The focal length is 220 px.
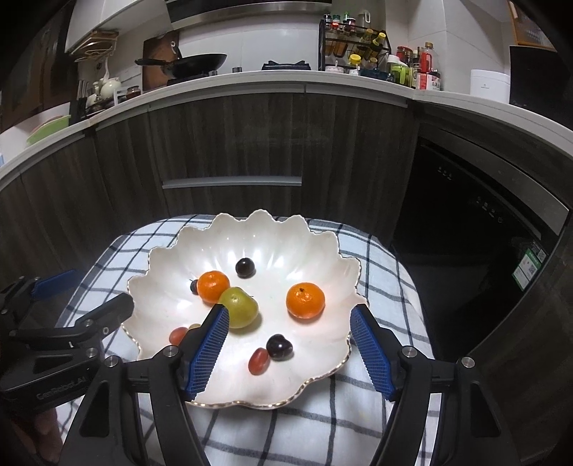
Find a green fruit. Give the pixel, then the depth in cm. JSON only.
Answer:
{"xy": [240, 308], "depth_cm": 22.6}

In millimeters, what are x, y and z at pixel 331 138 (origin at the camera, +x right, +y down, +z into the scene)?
(140, -365, 673)

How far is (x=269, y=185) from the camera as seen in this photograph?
791mm

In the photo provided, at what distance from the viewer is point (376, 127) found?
0.634 meters

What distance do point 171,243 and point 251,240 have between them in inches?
6.82

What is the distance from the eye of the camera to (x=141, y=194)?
81.3 cm

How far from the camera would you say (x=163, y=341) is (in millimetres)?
210

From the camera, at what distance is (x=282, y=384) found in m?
0.180

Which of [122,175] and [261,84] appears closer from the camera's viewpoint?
[261,84]

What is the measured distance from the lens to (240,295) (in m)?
0.233

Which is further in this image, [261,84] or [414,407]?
[261,84]

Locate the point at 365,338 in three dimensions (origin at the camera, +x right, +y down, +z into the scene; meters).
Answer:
(0.035, 0.042, 0.092)

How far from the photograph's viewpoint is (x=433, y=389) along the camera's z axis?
6.0 cm

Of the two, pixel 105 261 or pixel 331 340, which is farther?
pixel 105 261

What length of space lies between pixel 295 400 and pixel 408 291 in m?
0.223

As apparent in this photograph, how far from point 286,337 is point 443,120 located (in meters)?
0.666

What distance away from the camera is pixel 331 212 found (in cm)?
85.6

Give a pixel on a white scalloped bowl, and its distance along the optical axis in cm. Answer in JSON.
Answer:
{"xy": [271, 236], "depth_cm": 33.6}

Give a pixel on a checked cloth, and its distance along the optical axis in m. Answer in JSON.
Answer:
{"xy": [376, 258], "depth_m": 0.347}

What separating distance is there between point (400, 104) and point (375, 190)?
34.8 centimetres
